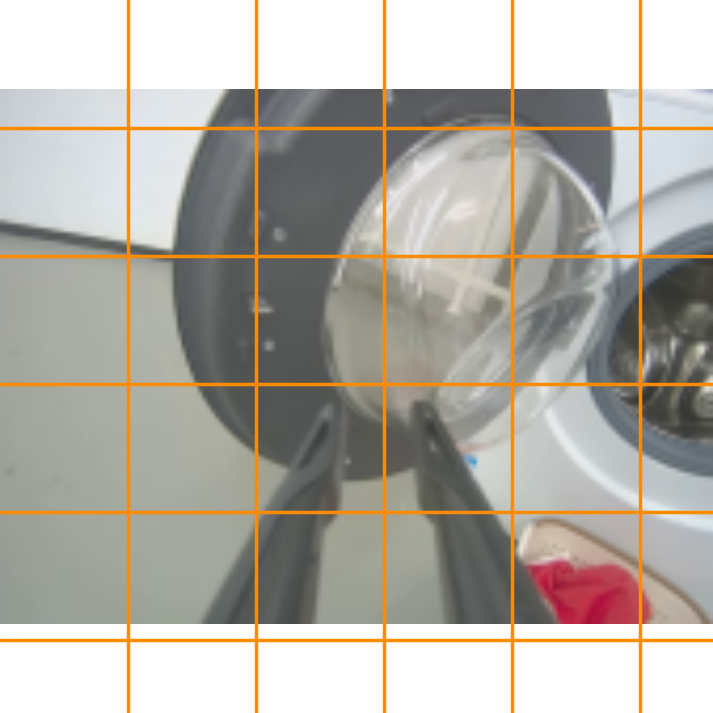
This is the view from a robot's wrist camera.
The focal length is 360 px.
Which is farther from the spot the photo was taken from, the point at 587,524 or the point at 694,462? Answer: the point at 587,524
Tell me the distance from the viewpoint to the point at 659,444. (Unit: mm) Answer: 486 mm
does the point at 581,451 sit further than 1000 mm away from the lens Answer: no
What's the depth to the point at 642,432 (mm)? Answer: 501 mm
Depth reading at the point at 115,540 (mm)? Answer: 517 mm
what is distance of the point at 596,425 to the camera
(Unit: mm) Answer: 540 mm
